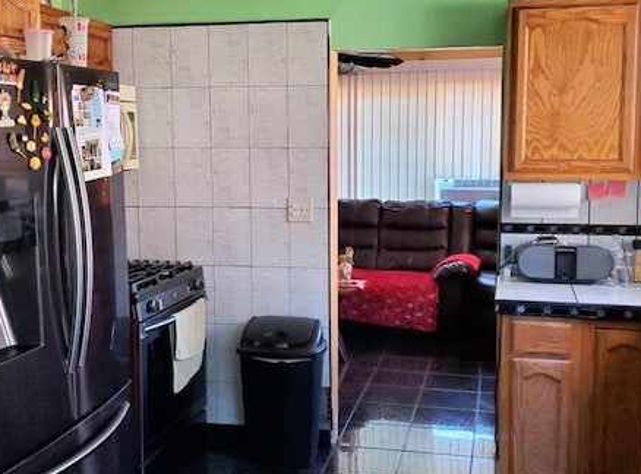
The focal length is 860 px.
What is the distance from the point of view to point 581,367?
10.5 ft

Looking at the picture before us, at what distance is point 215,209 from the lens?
417 centimetres

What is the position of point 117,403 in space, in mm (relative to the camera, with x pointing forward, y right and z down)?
(2867, -682, 559)

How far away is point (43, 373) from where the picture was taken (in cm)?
240

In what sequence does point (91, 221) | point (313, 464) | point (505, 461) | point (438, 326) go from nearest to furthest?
1. point (91, 221)
2. point (505, 461)
3. point (313, 464)
4. point (438, 326)

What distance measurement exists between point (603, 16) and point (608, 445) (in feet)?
5.40

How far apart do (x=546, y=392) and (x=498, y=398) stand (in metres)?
0.21

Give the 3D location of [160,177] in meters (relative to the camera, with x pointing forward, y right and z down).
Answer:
(4.21, -0.79, -0.29)

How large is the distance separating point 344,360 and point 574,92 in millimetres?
2782

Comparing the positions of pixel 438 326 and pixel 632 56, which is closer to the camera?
pixel 632 56

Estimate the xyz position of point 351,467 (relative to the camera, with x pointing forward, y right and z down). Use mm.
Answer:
(3897, 144, 1052)

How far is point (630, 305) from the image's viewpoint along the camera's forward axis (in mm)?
3150

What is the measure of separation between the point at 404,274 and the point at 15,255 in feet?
15.0

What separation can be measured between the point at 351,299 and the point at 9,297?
4.11 m

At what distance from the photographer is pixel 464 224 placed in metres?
6.91

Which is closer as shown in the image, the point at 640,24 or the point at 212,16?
the point at 640,24

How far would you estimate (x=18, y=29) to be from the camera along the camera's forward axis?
125 inches

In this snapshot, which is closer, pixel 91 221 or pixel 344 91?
pixel 91 221

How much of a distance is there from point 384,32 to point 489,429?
80.7 inches

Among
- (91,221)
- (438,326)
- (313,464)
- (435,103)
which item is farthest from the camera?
(435,103)

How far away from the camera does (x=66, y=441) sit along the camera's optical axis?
8.26 ft

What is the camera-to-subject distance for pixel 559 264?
11.8 ft

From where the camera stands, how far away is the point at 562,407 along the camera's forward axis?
3.25 m
